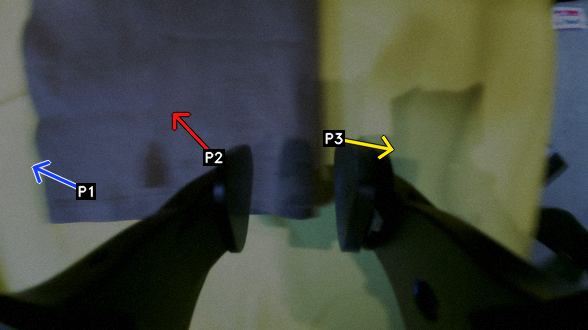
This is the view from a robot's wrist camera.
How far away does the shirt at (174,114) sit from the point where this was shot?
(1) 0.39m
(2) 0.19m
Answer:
2
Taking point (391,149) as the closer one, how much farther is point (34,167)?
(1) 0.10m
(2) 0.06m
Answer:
1
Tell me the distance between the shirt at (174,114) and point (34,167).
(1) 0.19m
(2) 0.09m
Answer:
1
